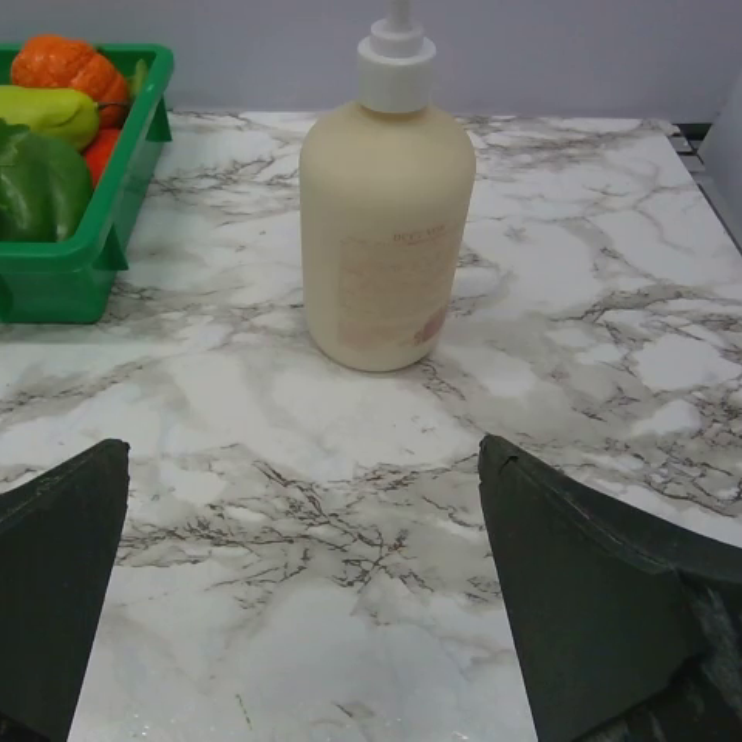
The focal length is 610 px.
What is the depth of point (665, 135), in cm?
49.6
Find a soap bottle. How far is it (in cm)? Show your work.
Location: (388, 163)
Endpoints: (300, 185), (472, 185)
Apparent size = 472 - 300 = 172 px
Physical size ~ 7.3 cm
Distance = focal length * physical size / apparent size = 610 * 7.3 / 172 = 25.9 cm
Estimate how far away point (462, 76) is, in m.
0.488
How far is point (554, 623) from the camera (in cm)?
10.1
